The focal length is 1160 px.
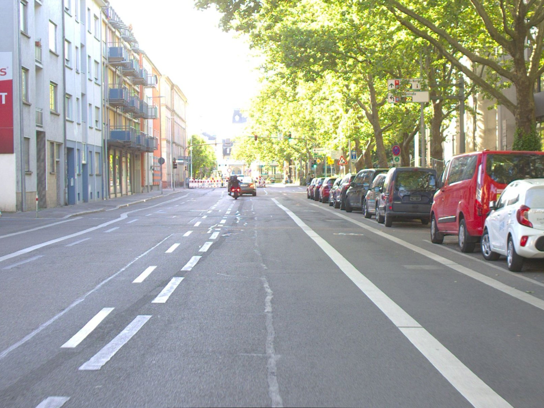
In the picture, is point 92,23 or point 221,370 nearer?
point 221,370

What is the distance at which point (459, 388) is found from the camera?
8.17m

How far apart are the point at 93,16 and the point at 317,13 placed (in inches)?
587

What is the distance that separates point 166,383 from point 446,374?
2097mm

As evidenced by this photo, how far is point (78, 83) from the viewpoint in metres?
59.8

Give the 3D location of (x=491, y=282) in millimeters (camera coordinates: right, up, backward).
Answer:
(2976, -1052, -15807)

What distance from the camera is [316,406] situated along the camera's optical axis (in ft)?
24.8

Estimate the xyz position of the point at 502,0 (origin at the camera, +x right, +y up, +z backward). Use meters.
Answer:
(7.93, 6.96, -40.19)

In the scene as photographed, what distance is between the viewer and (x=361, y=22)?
45.3m

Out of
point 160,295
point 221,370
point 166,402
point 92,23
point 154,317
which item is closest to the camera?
point 166,402

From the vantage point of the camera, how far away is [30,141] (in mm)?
46912

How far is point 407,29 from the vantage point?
4465 cm

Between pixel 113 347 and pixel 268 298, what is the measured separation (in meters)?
3.88

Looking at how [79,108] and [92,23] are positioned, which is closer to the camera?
[79,108]

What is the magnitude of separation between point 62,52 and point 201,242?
34.1 meters

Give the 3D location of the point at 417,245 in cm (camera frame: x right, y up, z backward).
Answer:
(282, -81, -2264)

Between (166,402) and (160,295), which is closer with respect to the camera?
(166,402)

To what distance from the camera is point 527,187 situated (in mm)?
18649

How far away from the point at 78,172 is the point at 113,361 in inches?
1973

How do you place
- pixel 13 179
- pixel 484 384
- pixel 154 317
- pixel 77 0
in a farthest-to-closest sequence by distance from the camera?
1. pixel 77 0
2. pixel 13 179
3. pixel 154 317
4. pixel 484 384

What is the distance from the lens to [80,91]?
61484mm

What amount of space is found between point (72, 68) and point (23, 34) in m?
11.7

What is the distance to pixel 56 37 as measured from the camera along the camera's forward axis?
175 ft
